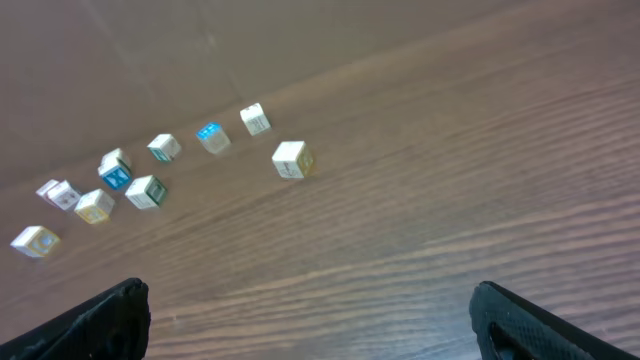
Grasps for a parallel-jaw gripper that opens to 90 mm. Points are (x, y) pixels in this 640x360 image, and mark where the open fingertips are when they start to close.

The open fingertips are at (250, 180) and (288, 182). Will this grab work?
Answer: No

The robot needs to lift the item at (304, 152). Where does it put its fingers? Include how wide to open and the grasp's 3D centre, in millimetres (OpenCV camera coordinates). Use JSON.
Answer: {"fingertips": [[270, 167], [322, 172]], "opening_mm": 71, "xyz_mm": [-24, -10, 359]}

